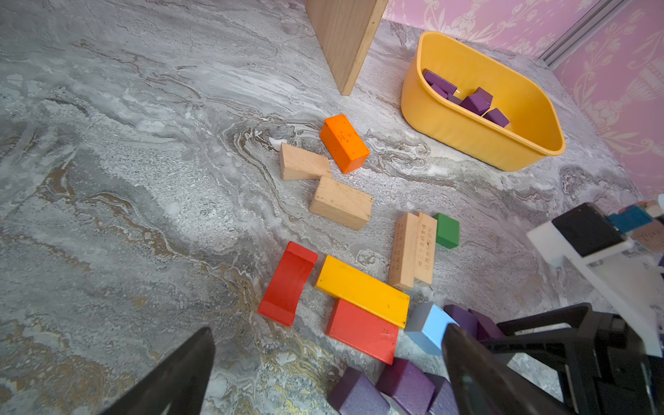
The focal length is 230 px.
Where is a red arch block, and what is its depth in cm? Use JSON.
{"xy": [277, 307], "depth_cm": 17.9}
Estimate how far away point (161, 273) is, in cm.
19.2
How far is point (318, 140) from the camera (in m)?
0.297
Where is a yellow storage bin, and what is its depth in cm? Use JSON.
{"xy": [510, 147], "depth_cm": 32.5}
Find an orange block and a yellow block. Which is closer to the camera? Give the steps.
Orange block: at (344, 144), depth ~ 26.7 cm
Yellow block: at (344, 283), depth ~ 21.5 cm
Compare the depths: 21.5 < 26.7
Closer to the camera: yellow block
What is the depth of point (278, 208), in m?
0.243
